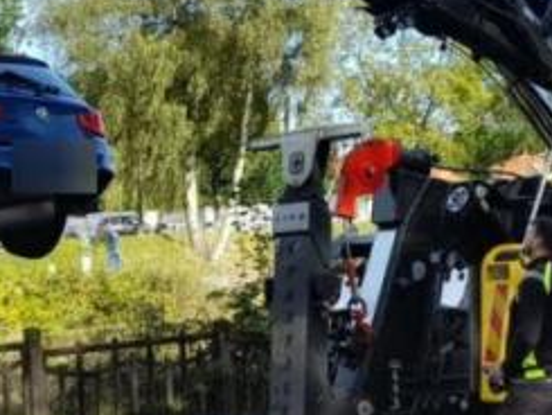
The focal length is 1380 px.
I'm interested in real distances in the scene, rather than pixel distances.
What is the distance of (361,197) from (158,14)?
33553 millimetres

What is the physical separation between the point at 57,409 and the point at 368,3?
4540 mm

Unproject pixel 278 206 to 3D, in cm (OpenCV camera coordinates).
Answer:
(1, -1, 916)

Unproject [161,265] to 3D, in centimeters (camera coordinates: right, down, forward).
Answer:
(-148, 74, 1773)

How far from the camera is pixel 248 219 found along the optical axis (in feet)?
50.8

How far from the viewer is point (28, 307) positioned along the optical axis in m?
16.8

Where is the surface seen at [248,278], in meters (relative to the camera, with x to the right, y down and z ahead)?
(-0.30, 0.79, 15.37)

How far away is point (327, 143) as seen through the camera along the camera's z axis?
908cm

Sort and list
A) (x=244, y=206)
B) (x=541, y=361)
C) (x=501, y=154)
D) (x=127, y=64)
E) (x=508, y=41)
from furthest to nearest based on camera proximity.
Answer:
(x=127, y=64) → (x=501, y=154) → (x=244, y=206) → (x=508, y=41) → (x=541, y=361)

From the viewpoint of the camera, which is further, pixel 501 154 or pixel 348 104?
pixel 348 104

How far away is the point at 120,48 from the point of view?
41019 millimetres

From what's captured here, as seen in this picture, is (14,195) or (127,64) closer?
(14,195)

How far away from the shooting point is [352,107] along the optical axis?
4780 cm

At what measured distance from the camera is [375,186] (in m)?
9.18

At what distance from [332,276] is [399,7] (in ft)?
9.16

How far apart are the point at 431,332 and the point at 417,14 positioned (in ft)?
9.18

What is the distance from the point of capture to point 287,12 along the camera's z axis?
4140cm

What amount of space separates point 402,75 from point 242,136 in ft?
27.7

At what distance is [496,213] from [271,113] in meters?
33.3

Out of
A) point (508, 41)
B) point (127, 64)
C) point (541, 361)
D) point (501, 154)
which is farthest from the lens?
point (127, 64)

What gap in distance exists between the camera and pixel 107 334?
46.7ft

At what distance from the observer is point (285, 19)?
1630 inches

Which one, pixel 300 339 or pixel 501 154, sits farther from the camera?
pixel 501 154
